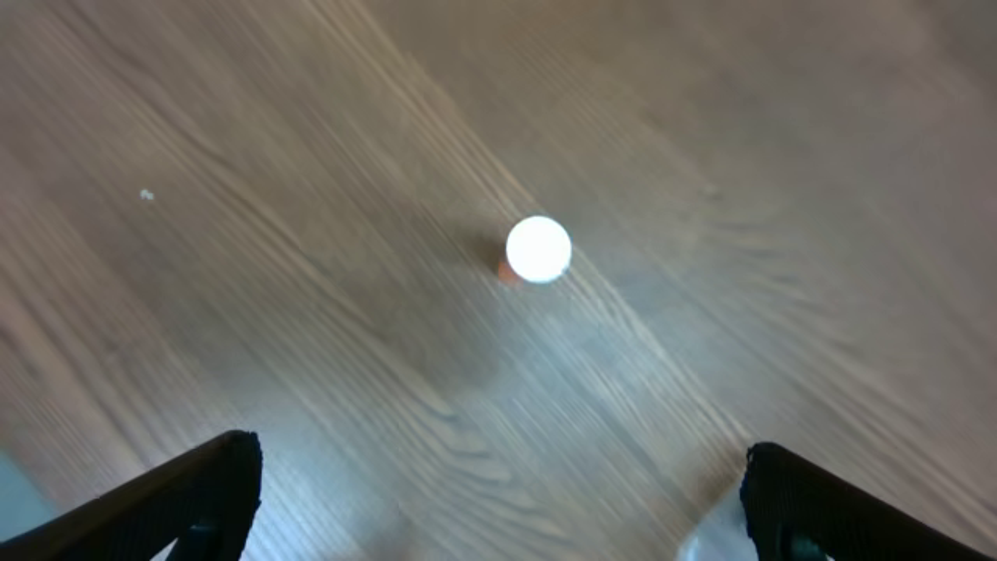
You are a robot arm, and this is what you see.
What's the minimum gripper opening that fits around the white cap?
3.4 cm
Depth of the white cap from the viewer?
27.1 cm
